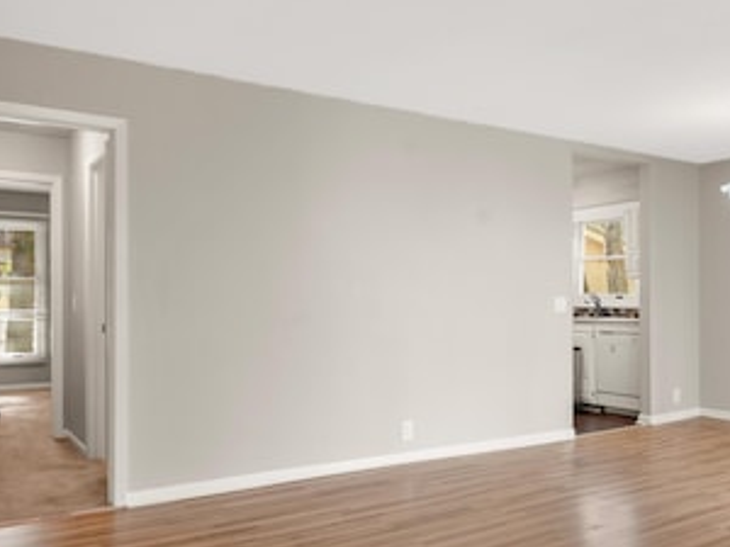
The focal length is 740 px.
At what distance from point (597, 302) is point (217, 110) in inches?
201

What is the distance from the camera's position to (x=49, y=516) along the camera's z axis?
4365 millimetres

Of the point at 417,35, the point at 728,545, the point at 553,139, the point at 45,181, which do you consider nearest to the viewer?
the point at 728,545

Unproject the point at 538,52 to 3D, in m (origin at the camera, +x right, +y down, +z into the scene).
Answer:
(1.00, -1.26, 4.15)

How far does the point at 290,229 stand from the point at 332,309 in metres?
0.62

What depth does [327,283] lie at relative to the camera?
520 centimetres

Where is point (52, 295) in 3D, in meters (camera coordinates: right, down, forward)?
(-2.84, 0.21, 7.33)

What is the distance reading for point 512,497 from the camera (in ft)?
14.5

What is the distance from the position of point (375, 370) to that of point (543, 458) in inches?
57.4

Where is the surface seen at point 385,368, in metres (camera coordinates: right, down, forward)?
(0.17, 0.69, 5.40)

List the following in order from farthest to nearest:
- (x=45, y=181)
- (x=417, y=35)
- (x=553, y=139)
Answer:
1. (x=45, y=181)
2. (x=553, y=139)
3. (x=417, y=35)

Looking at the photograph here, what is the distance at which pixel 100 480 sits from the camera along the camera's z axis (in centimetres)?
529

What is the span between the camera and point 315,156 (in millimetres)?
5178

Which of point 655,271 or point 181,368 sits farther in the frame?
point 655,271

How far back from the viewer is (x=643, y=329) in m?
6.91

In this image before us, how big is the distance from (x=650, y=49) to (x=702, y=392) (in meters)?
4.46

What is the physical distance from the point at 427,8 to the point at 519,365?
10.9ft

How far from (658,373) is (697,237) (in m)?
1.53

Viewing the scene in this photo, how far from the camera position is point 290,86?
5037 millimetres

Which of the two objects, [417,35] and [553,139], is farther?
[553,139]

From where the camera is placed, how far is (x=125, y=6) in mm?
3761

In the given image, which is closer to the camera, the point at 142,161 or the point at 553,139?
the point at 142,161

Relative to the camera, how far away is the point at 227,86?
4900 millimetres
